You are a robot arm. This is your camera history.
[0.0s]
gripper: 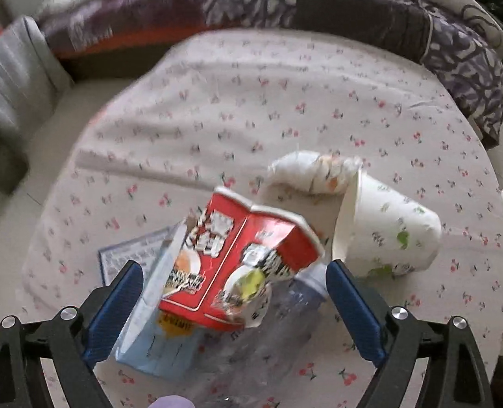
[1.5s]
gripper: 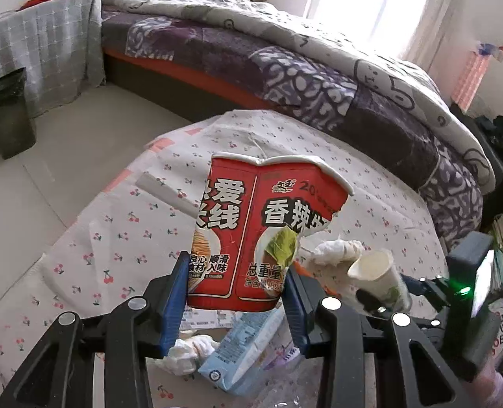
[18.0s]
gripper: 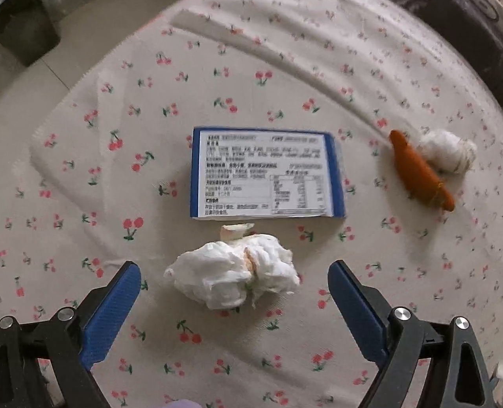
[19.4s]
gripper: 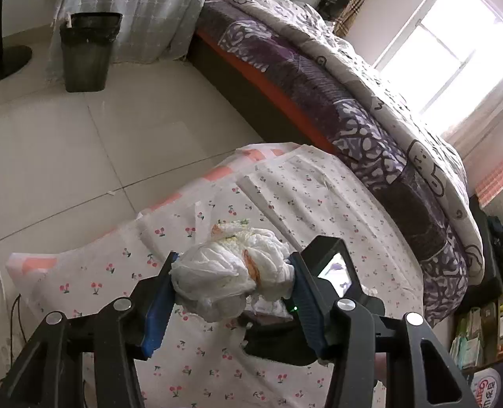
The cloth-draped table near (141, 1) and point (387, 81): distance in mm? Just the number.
1744
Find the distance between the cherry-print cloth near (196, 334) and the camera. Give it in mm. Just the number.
264
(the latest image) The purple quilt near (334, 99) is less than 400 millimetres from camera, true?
No
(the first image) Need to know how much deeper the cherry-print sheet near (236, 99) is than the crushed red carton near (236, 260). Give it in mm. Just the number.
157
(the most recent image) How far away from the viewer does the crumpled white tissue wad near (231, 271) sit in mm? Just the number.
95
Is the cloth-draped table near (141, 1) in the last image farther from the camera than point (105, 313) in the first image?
Yes
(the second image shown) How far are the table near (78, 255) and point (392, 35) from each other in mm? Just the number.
2764
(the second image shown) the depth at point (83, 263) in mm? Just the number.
232
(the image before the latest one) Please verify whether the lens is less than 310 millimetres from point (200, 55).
Yes
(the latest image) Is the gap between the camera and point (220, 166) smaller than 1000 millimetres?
Yes
